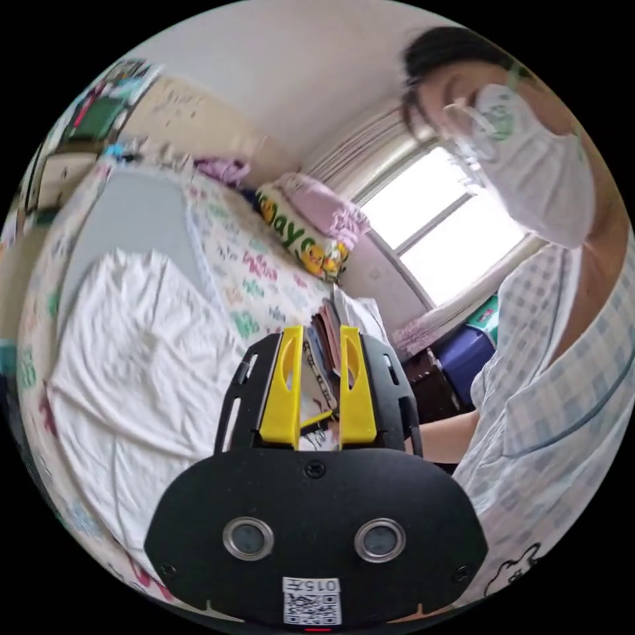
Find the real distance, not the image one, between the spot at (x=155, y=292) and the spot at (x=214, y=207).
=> around 785 mm
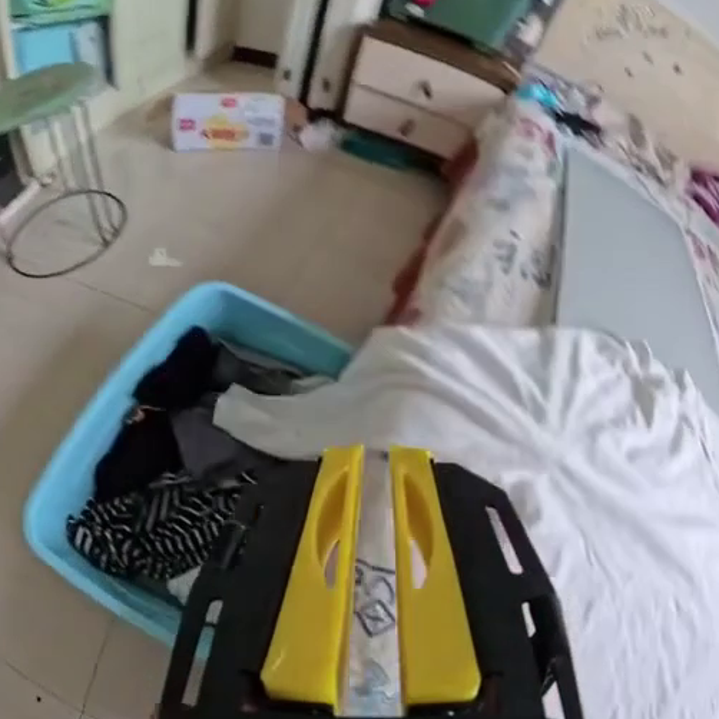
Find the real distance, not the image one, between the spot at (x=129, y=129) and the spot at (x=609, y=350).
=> around 1665 mm
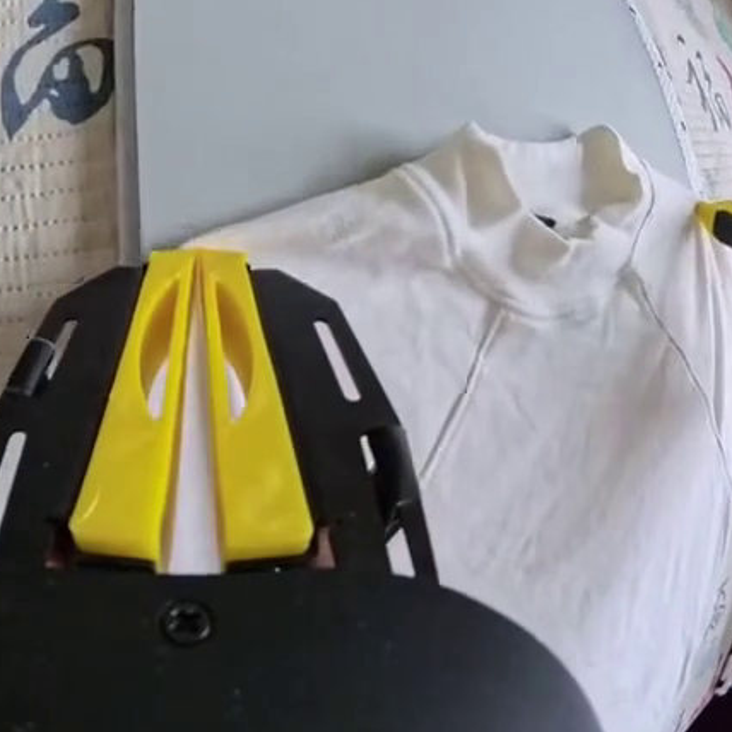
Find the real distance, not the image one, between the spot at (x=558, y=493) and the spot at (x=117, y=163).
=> around 253 mm
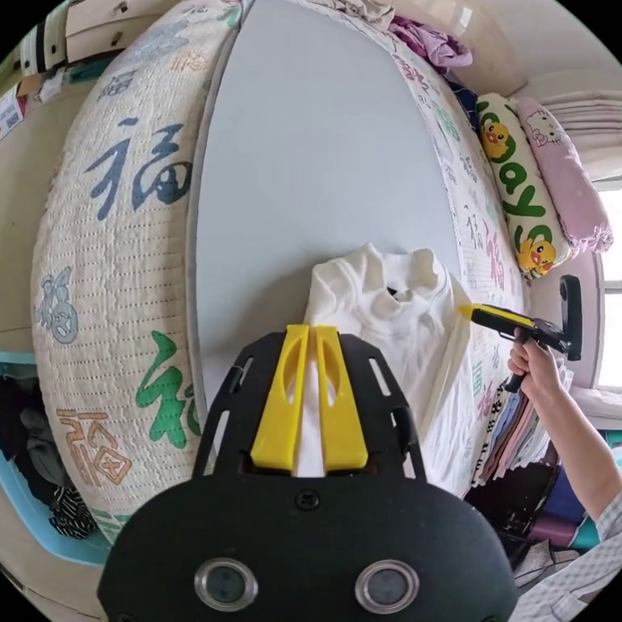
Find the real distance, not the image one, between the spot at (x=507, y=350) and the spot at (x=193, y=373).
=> around 854 mm
